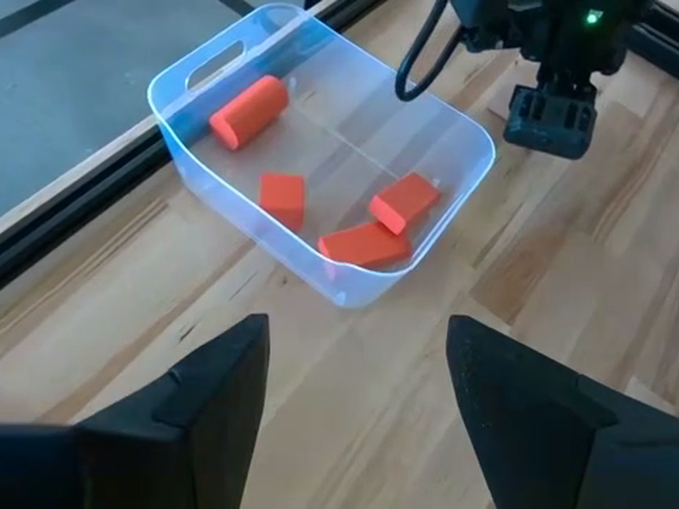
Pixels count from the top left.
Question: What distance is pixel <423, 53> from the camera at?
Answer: Looking through the camera, pixel <423, 53> is about 17.7 in away.

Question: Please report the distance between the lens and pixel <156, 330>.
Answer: The estimated depth of pixel <156, 330> from the camera is 11.4 in.

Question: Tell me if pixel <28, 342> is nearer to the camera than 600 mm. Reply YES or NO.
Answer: YES

